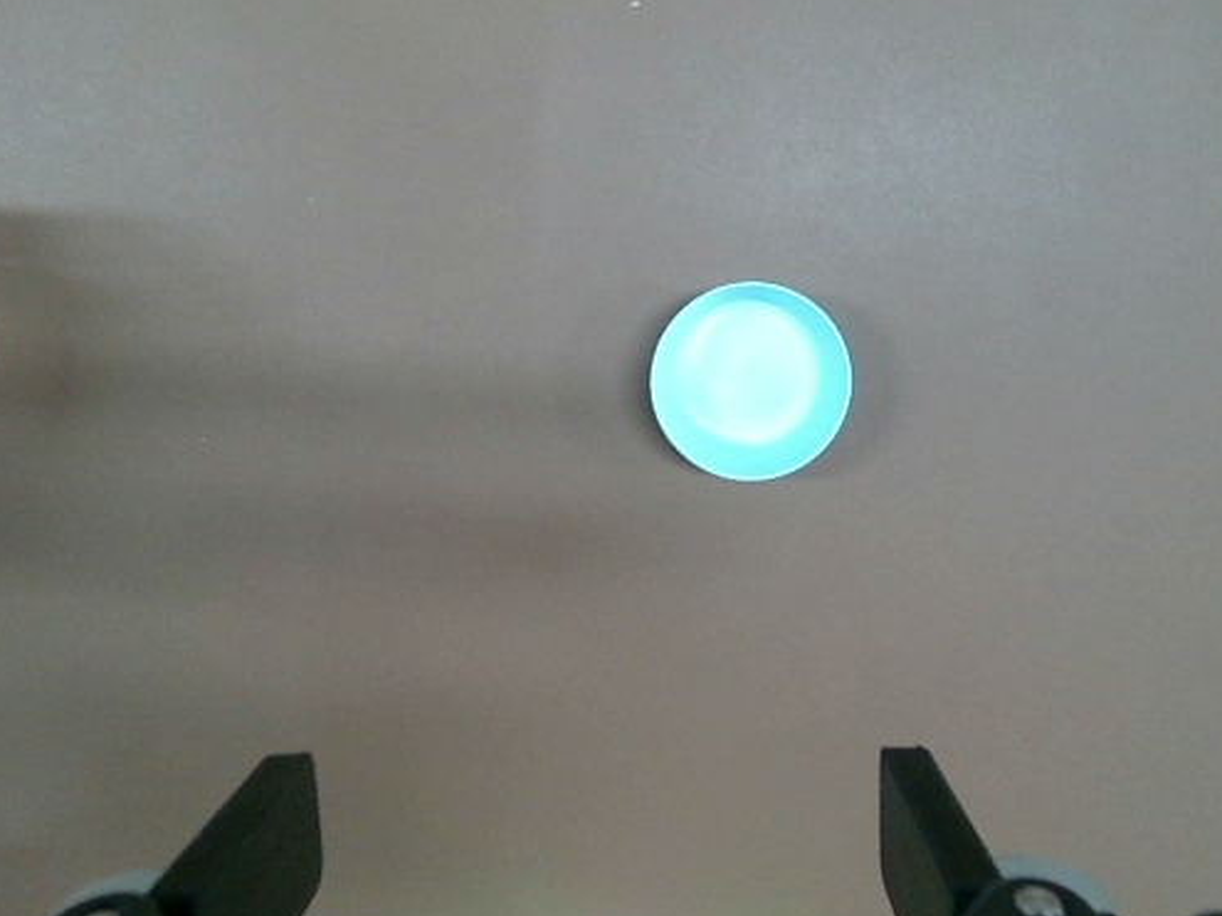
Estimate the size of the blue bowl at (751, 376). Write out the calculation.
Actual size ≈ 12.2 cm
Edges: (650, 381), (850, 381)
Size in the image = 850 - 650 = 200 px
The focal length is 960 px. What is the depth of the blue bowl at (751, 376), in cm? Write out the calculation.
Depth = focal length * actual size / size in the image = 960 * 12.2 / 200 = 58.6 cm
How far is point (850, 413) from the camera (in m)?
0.615
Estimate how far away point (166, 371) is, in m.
0.632
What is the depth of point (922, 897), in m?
0.125
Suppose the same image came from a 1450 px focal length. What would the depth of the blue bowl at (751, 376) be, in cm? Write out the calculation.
Depth = focal length * actual size / size in the image = 1450 * 12.2 / 200 = 88.5 cm
